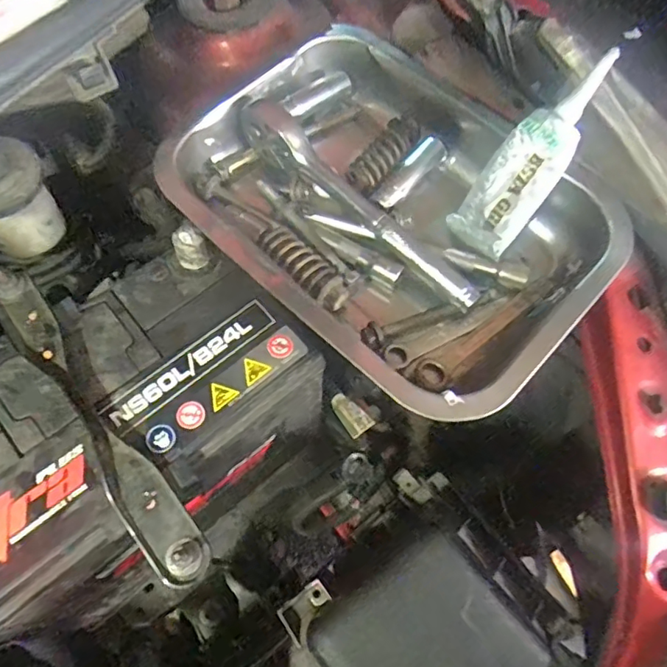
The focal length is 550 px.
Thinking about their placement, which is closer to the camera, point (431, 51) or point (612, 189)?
point (612, 189)

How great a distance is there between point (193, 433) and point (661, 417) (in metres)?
0.276

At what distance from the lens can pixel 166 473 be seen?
0.279m

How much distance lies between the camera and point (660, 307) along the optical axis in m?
0.340

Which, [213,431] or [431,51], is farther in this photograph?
[431,51]

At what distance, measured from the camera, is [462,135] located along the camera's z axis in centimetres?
36.6

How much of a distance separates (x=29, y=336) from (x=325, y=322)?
0.168m

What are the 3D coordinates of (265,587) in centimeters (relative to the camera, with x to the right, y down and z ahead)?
(-7.1, 26.4, 56.8)

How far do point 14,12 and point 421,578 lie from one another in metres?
0.338

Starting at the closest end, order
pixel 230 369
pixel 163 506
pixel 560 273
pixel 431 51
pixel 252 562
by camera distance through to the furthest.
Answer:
pixel 163 506
pixel 230 369
pixel 560 273
pixel 431 51
pixel 252 562

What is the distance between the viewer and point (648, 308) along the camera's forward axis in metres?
0.344

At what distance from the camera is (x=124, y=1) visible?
0.947 ft

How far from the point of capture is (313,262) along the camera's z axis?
1.050ft

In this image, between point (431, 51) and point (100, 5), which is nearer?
point (100, 5)

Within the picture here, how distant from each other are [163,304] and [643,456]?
0.988 feet

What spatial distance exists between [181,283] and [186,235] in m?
0.031

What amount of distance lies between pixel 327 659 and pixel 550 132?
30.5 cm

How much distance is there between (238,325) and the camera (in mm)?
315

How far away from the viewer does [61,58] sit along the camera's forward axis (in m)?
0.276

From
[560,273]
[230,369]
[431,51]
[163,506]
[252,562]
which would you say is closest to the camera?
[163,506]

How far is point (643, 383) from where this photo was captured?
0.335m

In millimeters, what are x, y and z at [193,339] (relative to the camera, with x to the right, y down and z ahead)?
(-80, 3, 312)

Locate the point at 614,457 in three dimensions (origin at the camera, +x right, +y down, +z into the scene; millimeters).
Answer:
(170, 75, 330)
